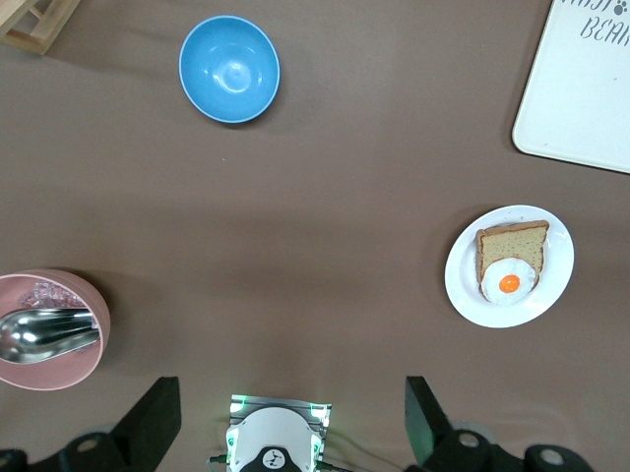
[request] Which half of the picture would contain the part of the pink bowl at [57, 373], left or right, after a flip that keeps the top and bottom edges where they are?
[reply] Right
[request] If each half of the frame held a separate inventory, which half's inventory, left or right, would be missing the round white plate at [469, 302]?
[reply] Left
